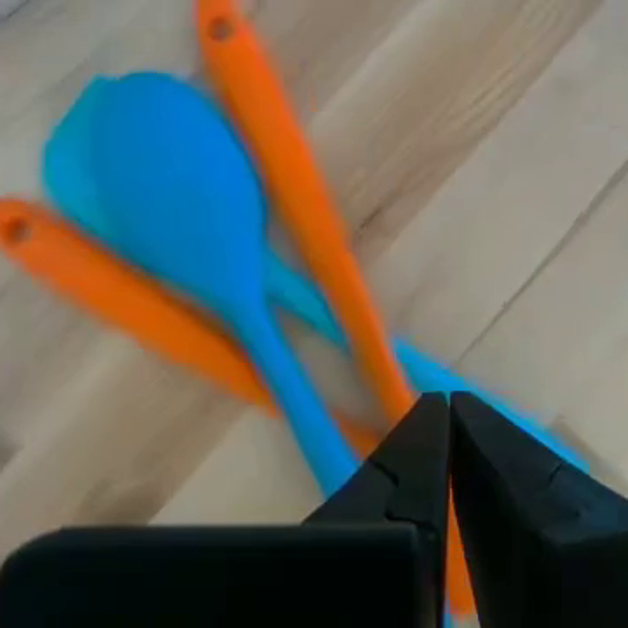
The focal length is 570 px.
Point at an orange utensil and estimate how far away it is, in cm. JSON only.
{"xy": [35, 238], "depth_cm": 15.3}
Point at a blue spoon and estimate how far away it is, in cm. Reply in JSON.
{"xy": [178, 192], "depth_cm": 16.3}
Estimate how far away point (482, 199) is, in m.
0.19
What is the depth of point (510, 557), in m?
0.07
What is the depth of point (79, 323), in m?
0.16
